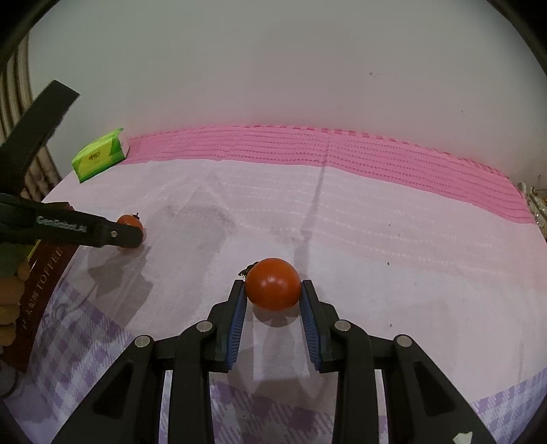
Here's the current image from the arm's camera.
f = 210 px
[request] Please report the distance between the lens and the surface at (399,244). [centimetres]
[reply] 16.3 centimetres.
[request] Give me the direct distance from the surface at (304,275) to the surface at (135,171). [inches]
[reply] 13.1 inches.
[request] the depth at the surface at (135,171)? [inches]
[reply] 11.9 inches.
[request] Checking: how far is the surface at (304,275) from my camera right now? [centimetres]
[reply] 14.9 centimetres.
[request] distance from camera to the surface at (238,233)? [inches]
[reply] 7.2 inches.
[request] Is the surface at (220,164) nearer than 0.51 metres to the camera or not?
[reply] Yes.
